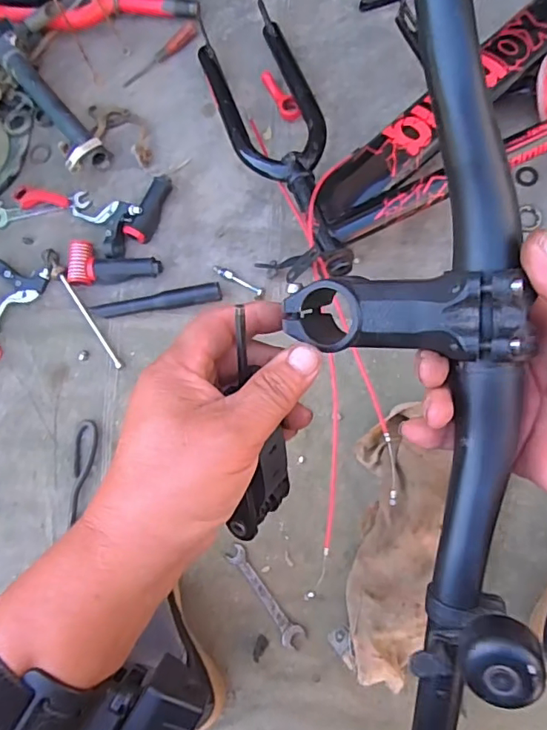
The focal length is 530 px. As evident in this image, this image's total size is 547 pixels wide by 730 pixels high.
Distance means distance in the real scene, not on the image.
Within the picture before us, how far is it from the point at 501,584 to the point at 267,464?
549 mm

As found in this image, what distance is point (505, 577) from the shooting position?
0.686 m

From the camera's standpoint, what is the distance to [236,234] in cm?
77.4

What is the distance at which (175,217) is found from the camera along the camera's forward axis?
0.788 m

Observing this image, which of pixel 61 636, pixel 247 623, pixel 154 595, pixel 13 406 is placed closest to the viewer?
pixel 61 636

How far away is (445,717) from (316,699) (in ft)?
1.567

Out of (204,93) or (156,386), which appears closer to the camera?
(156,386)

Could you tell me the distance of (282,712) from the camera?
67.5cm

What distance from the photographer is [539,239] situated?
21.6 centimetres

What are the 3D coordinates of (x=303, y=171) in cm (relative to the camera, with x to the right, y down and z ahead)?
(4.0, -25.6, 70.1)

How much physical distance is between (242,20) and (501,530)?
2.718 feet

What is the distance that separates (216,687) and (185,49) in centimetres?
90.3

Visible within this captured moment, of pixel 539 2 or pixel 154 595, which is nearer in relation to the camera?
pixel 154 595

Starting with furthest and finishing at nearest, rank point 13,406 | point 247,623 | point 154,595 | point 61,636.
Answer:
point 13,406, point 247,623, point 154,595, point 61,636

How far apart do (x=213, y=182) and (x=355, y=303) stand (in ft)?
1.966

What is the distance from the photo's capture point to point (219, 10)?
0.814m

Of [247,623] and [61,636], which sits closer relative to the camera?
[61,636]

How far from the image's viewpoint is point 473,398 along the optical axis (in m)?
0.249

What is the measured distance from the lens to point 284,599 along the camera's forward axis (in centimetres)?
69.5

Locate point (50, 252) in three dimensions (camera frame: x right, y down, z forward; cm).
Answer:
(-32.9, -16.5, 78.0)

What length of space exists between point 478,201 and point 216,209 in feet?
1.977

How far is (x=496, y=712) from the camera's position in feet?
2.196

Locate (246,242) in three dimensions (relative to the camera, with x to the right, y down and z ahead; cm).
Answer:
(-3.9, -17.8, 77.2)
